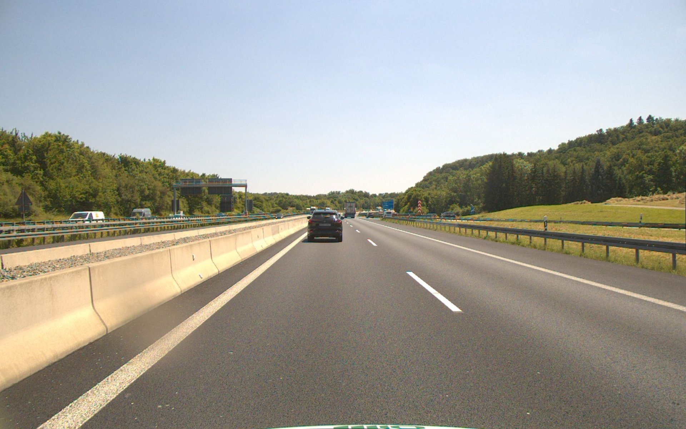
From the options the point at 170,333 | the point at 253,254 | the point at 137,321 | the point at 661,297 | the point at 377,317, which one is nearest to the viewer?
the point at 170,333

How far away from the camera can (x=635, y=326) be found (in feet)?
25.6

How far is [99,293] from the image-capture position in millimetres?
7289

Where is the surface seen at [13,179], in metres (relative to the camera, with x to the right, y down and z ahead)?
(-42.97, -3.88, 73.89)

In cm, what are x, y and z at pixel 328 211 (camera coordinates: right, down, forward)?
(-97, 2, 2834)

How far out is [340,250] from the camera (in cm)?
2268

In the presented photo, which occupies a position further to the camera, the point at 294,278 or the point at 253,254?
the point at 253,254

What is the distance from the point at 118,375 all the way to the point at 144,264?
13.2 feet

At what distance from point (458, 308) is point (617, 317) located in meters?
2.32

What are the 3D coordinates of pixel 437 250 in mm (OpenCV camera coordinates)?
(3545, 1509, 22897)

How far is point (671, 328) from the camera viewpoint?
25.5 feet

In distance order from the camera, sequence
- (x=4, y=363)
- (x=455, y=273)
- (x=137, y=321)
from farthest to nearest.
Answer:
(x=455, y=273)
(x=137, y=321)
(x=4, y=363)

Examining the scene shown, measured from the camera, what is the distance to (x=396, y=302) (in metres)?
9.72

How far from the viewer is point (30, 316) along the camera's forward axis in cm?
561

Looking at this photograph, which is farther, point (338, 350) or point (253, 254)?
point (253, 254)

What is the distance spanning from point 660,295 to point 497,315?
4202 millimetres

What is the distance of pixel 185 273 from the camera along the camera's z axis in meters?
11.4

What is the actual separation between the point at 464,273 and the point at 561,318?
236 inches

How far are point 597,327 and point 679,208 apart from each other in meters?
75.7

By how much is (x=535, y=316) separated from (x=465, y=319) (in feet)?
3.57

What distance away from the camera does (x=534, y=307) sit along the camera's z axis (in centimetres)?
945

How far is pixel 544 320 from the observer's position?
8.22 meters

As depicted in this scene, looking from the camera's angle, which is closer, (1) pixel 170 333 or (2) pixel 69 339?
(2) pixel 69 339
